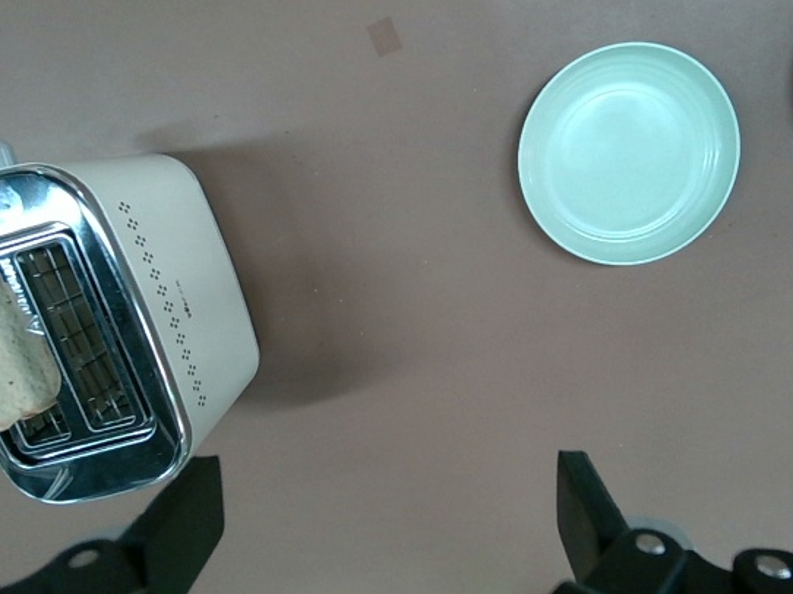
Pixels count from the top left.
Operator: Is the pale green plate seen at (x=631, y=135) or the toaster located farther from the gripper's fingertips?
Robot: pale green plate
Operator: Left or right: which way does the slice travel to reach the pale green plate seen at (x=631, y=135) in this shot?
Robot: right
Operator: Is the slice located up or down from the toaster, as seen in the picture?
Robot: down
